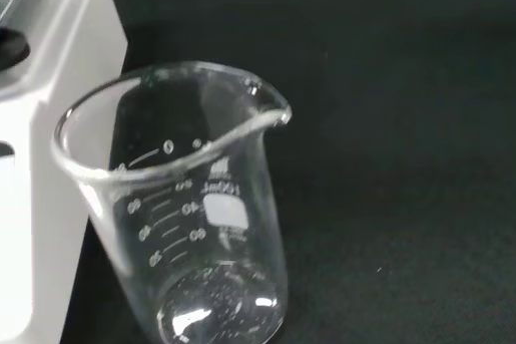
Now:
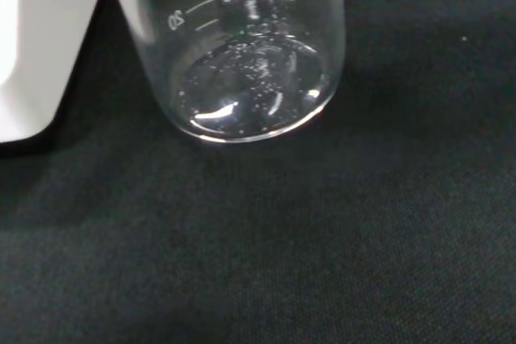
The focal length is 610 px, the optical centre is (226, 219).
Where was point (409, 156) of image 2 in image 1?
out of view
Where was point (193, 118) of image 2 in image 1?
[172, 343]
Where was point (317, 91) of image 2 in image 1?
[270, 317]
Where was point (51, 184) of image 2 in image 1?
out of view
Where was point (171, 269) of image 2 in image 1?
out of view
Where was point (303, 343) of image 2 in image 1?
out of view
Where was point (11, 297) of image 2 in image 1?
out of view
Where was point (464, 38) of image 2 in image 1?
[380, 268]
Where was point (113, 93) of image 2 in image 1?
[103, 312]
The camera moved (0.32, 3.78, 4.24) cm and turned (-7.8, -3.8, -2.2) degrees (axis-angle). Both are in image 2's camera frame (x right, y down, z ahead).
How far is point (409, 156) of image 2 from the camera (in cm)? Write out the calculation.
In image 1: out of view, so can't triangulate
Depth ≈ 13.6 cm
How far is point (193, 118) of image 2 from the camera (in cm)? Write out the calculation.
In image 1: (172, 343)
Lens distortion: small
With the camera's turn undone = (172, 343) rotated by (7.8, 3.8, 2.2) degrees = (210, 257)
Shift in y = 257 - 118 = 139 px
Pixels from centre = 257 - 219 = 38 px
Depth = (focal length × move down - pixels from centre × move ahead) / shift = (610 × 3.78 - 38 × 4.24) / 139 = (2305.8 - 161.12) / 139 = 2144.68 / 139 = 15.4 cm
